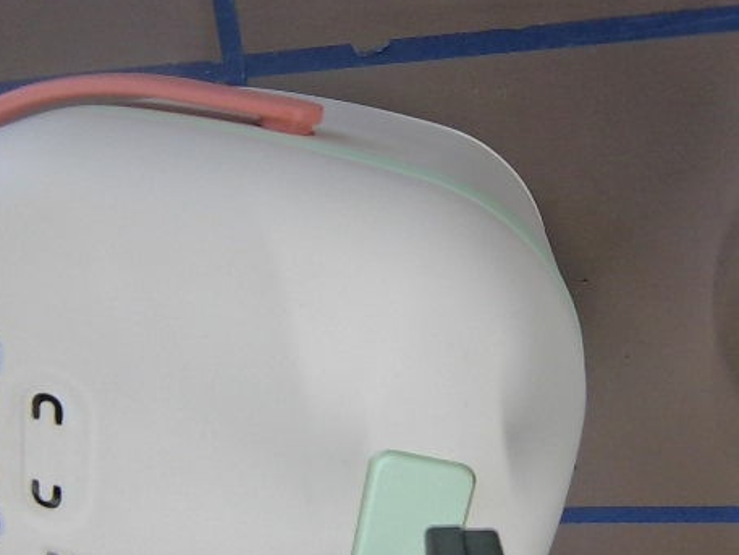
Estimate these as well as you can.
What's the camera depth reading for the spot at (285,33)? I need it in inches.
13.1 in
Which is further into the scene, the spot at (104,50) or the spot at (557,355)?
The spot at (104,50)
Depth reading at the spot at (42,18)? I need it in inches.
13.7 in
What depth would a depth sensor at the camera report for the spot at (25,541)? I need it in inches.
8.0 in
which is nearer, the spot at (443,183) or the spot at (597,415)
The spot at (443,183)
What distance is there between the spot at (443,183) and the spot at (285,33)? I need it in inches.
7.0 in
